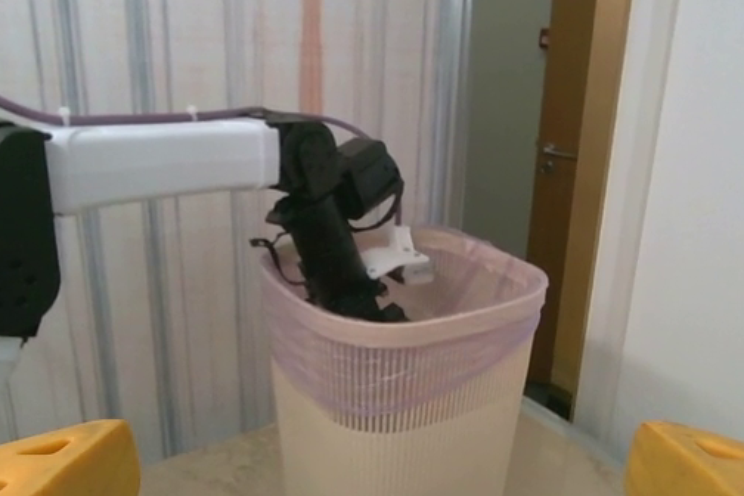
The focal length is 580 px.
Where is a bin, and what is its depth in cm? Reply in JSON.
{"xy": [399, 412], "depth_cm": 47.4}
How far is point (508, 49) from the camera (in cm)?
255.6
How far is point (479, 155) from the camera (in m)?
2.788
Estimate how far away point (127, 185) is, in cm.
39.1
